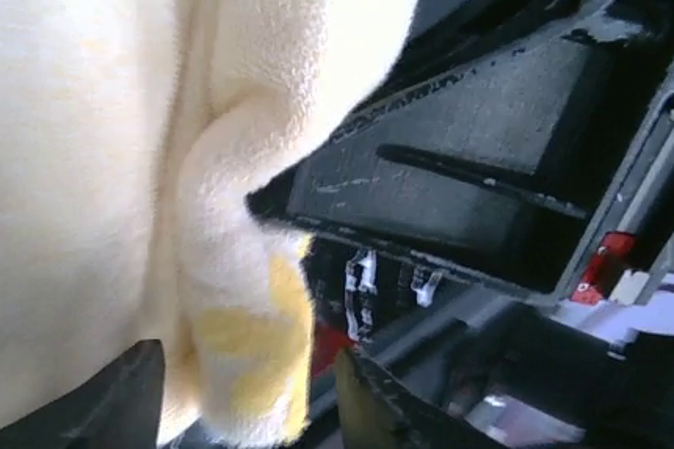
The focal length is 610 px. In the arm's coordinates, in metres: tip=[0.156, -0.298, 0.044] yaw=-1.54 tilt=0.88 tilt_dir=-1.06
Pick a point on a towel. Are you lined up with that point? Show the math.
Towel: at (25, 104)
Going straight down, the gripper lands at: (246, 360)
Gap right in the image ≈ -0.032 m
Gap up in the image ≈ 0.062 m
Image right, in the arm's axes = (cos(yaw), sin(yaw)) = (cos(-1.54), sin(-1.54)) = (0.031, -1.000)
Image up, in the arm's axes = (-sin(yaw), cos(yaw)) = (1.000, 0.031)
Move = gap right × image right + gap up × image up = -0.032 × (0.031, -1.000) + 0.062 × (1.000, 0.031) = (0.061, 0.034) m
New position = tip + move = (0.156, -0.298) + (0.061, 0.034) = (0.217, -0.264) m
Length of the move = √(0.061² + 0.034²) = 0.070 m
Lined up (within 0.02 m)? 0.070 ≥ 0.02, so no
